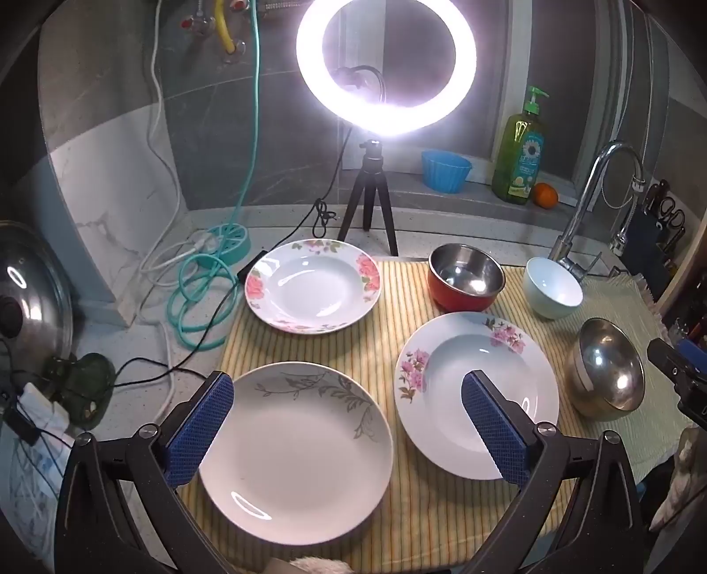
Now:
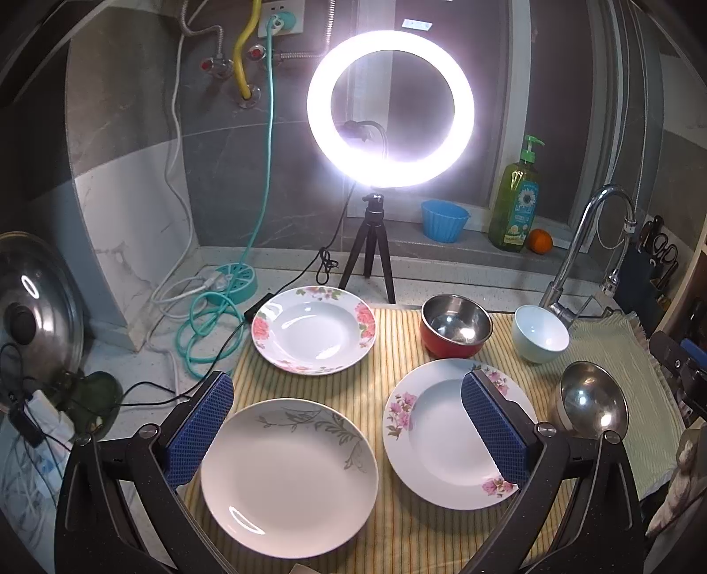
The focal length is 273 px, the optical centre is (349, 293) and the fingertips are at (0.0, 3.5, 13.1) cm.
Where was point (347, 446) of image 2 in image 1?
[356, 413]
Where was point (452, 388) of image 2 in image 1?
[466, 345]
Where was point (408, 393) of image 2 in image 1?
[419, 350]
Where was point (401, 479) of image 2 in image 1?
[416, 447]
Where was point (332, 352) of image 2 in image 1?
[333, 308]
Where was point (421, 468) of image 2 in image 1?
[438, 434]
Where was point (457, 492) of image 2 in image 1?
[477, 460]
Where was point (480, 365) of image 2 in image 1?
[493, 319]
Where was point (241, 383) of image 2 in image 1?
[236, 348]
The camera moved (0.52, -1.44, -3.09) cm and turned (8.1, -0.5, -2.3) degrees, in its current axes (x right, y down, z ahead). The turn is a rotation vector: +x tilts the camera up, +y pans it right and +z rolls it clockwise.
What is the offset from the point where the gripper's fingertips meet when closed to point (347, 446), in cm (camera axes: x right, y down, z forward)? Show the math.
Same point in image 1: (356, 413)
Lens distortion: too large to triangulate
Depth ≈ 25.4 cm
Right of the camera ≈ -0.2 cm
Down from the camera ≈ 16.0 cm
Offset = (right, down, depth) - fingertips = (-0.2, 16.0, 25.4) - (0.0, 3.5, 13.1) = (-0.2, 12.5, 12.3) cm
Is that point where the fingertips would close? no
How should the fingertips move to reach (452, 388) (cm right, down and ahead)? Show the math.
Same point in image 1: (466, 345)
Lens distortion: too large to triangulate
Depth ≈ 31.4 cm
Right of the camera ≈ 13.1 cm
Down from the camera ≈ 12.1 cm
Offset = (right, down, depth) - fingertips = (13.1, 12.1, 31.4) - (0.0, 3.5, 13.1) = (13.1, 8.6, 18.3) cm
Is that point where the fingertips would close? no
